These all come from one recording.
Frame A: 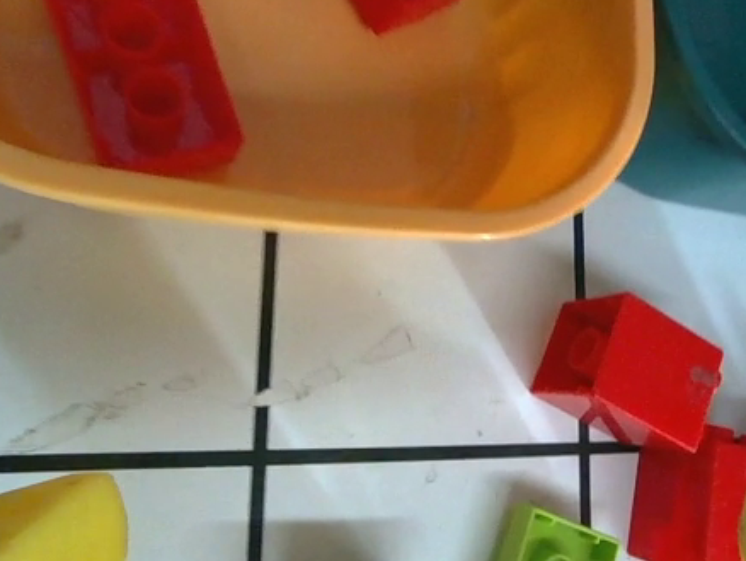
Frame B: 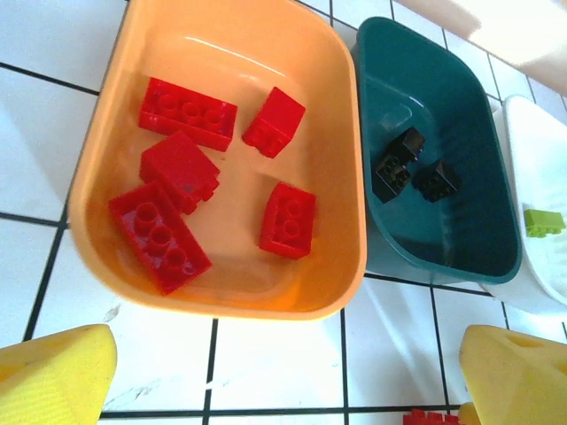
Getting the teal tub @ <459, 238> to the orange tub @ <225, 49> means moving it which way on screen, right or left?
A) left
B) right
A
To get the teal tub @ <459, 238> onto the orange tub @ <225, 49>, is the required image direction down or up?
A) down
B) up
B
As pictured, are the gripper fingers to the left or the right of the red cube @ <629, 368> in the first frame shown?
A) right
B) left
B
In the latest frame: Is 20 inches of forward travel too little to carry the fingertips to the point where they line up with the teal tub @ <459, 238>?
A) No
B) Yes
A
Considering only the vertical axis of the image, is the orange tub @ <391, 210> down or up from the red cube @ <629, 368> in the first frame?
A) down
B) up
B
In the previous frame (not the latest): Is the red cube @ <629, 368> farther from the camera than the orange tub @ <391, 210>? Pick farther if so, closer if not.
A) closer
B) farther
B
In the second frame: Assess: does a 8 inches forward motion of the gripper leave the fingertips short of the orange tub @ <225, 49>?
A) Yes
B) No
A
